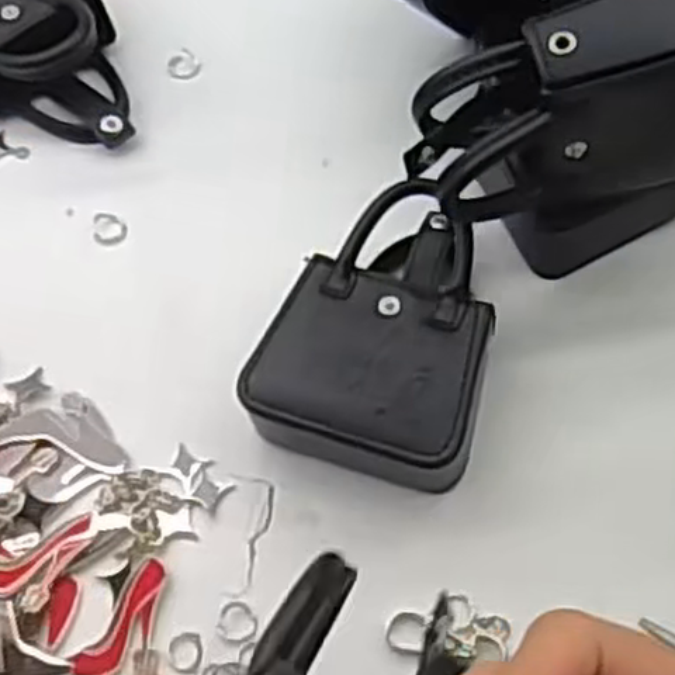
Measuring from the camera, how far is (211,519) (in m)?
0.347

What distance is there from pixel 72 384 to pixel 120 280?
1.91 inches

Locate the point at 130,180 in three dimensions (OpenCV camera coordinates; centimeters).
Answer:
(-8.4, -6.4, 42.5)

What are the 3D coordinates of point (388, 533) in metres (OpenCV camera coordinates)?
(0.018, 0.067, 0.341)

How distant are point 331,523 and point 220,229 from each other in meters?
0.134

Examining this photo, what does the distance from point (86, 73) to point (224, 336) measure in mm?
144

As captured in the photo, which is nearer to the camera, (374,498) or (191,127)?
(374,498)

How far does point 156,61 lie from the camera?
453 millimetres

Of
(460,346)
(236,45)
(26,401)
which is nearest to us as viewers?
(460,346)

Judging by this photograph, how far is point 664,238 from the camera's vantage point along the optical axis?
38.5cm

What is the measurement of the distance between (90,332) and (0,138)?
10.5 cm

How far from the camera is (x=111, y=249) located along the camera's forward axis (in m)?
0.408

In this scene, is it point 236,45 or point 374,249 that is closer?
point 374,249

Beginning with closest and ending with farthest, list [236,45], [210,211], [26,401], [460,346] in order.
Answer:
1. [460,346]
2. [26,401]
3. [210,211]
4. [236,45]

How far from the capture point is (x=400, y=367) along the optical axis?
32.8 centimetres

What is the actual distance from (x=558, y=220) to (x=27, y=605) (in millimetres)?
223

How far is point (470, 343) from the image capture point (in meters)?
0.332

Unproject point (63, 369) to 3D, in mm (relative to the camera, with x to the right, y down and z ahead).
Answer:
(-100, 12, 380)

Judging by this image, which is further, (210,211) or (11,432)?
(210,211)

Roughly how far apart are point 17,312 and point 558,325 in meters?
0.207

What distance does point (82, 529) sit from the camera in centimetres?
34.6

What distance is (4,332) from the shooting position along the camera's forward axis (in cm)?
39.0

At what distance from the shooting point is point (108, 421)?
0.367 metres
